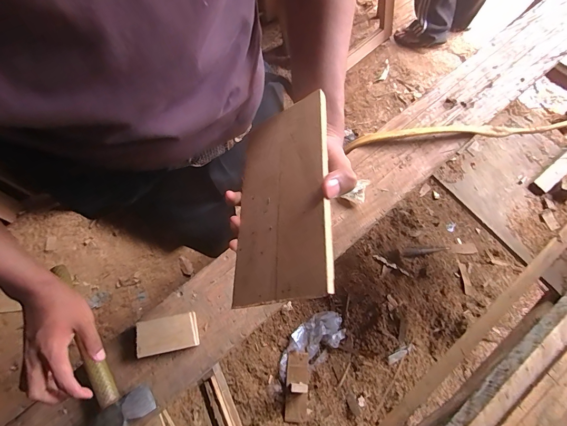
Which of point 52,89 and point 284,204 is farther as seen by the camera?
point 284,204

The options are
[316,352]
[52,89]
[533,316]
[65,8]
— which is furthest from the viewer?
[316,352]

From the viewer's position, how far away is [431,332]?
117.6cm

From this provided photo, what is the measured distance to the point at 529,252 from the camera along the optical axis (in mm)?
851

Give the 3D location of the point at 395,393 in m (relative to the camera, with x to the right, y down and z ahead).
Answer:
(0.383, 0.615, 1.089)

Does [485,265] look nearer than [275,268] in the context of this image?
No

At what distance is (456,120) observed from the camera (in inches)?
27.29

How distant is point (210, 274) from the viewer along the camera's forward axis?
57.5cm

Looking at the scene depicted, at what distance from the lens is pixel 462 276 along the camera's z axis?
1.235 meters

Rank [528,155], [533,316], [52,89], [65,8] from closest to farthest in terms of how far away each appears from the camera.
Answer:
[65,8]
[52,89]
[533,316]
[528,155]

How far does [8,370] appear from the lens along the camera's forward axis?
120.2cm

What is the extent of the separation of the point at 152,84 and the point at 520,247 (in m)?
0.977

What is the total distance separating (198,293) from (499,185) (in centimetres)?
89.7

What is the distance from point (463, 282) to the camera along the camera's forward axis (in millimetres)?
1225

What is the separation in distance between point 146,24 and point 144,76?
0.042m

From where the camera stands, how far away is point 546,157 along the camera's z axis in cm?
96.7

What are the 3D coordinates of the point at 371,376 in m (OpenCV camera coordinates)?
(0.306, 0.568, 1.105)

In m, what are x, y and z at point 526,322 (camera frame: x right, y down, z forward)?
(0.631, 0.284, 0.826)

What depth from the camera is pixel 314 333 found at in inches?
46.45

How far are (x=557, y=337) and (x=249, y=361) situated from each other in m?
0.905

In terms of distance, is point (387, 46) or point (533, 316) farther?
point (387, 46)

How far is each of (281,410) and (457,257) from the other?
0.877 m

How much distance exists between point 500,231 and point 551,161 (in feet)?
0.997
